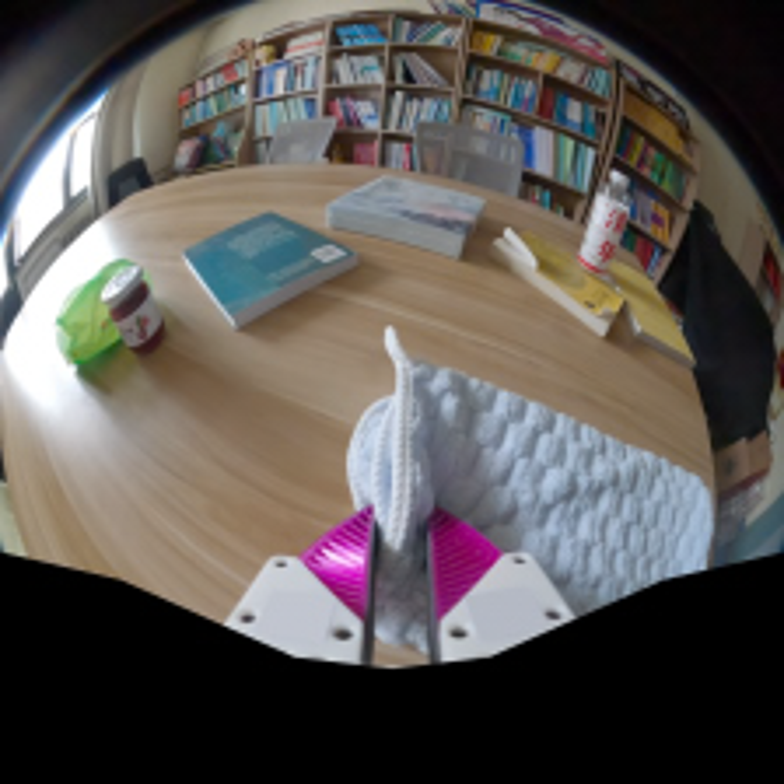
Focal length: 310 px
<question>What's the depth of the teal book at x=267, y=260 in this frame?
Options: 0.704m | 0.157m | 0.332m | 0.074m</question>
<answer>0.332m</answer>
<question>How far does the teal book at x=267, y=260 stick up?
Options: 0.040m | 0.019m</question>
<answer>0.019m</answer>
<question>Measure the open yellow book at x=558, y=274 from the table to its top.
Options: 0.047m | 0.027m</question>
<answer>0.027m</answer>
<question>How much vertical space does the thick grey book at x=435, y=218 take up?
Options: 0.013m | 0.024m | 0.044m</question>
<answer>0.044m</answer>
